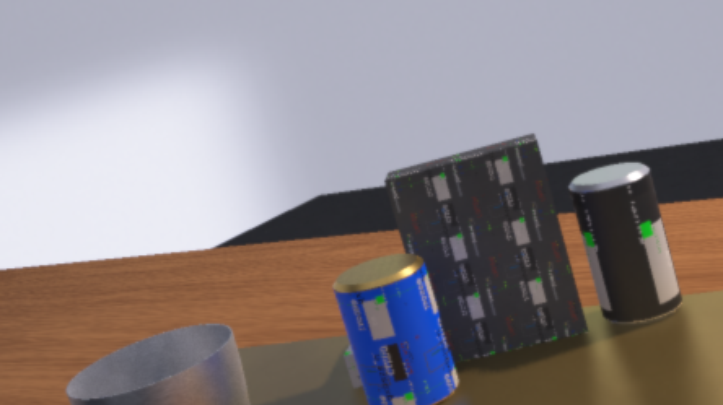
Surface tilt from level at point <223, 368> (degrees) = 88
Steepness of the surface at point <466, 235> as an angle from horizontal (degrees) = 90
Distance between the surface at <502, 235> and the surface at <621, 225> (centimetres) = 9.5
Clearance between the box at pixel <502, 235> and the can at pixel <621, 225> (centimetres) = 1.5
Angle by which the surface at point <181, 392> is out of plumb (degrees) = 2
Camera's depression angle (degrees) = 10
